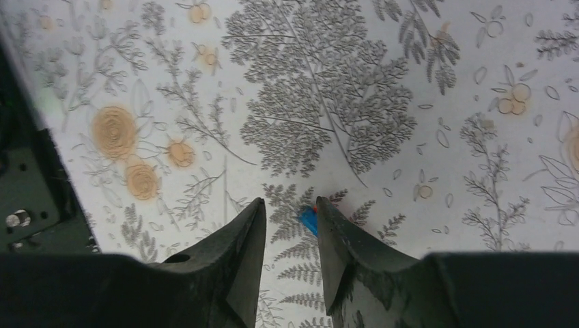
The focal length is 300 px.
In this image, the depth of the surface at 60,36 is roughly 0.215 m.
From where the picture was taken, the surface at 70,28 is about 0.212 m away.
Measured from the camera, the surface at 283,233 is 0.197 m away.
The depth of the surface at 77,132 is 0.222 m.
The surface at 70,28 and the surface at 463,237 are 0.301 m apart.
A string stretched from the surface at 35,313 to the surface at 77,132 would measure 0.239 m.
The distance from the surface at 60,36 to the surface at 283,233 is 0.217 m.
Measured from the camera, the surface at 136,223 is 0.221 m away.
